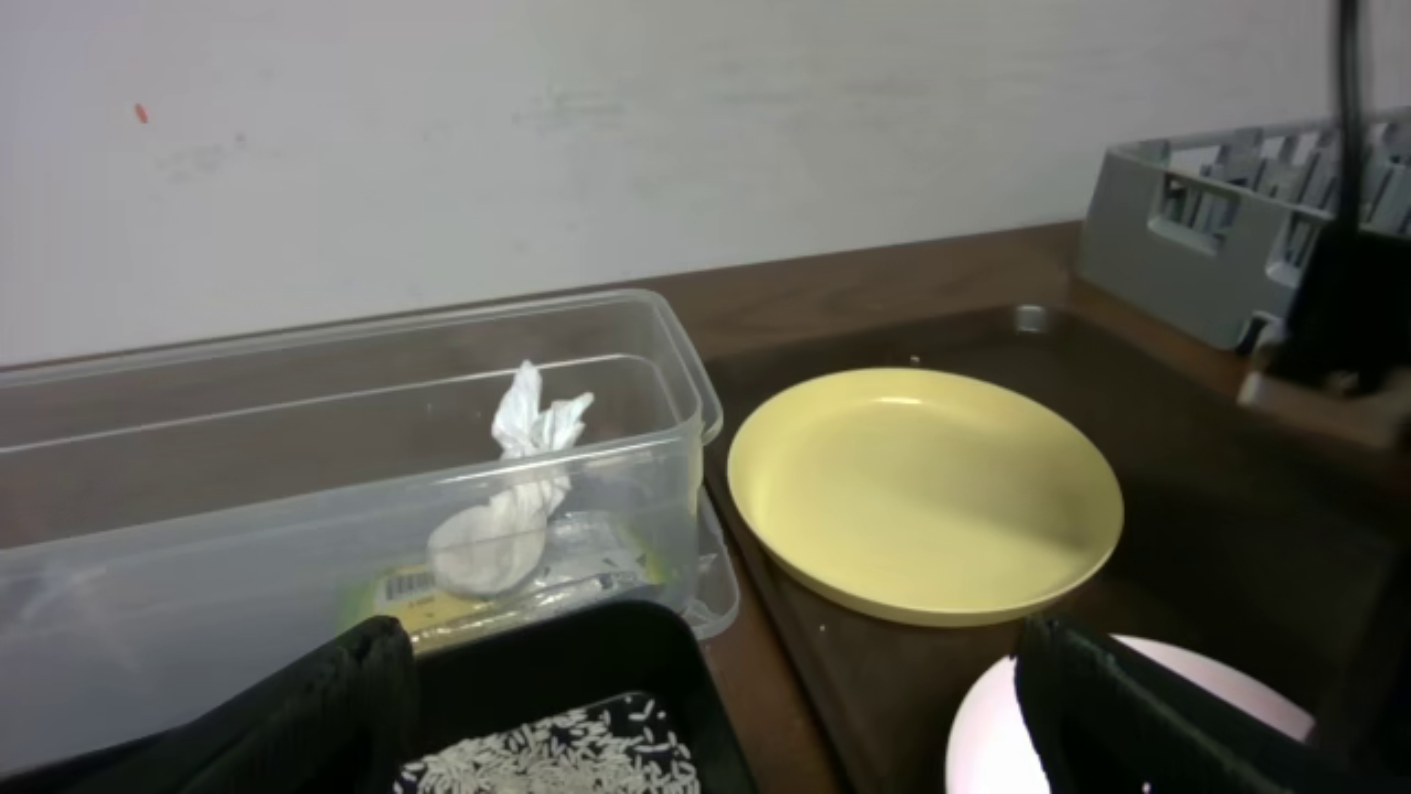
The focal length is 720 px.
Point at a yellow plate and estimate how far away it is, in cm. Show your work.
Location: (929, 497)
Opposite edges: (731, 459), (1118, 536)
Size in pixels = sqrt((1118 - 731)^2 + (536 - 459)^2) = 395 px
Physical size ≈ 17.9 cm
Depth = focal length * physical size / size in pixels = 720 * 17.9 / 395 = 32.6 cm
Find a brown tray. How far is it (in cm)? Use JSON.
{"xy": [1251, 574], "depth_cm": 31.1}
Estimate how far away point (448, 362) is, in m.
0.337
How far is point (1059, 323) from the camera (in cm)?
49.5
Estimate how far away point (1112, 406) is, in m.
0.421
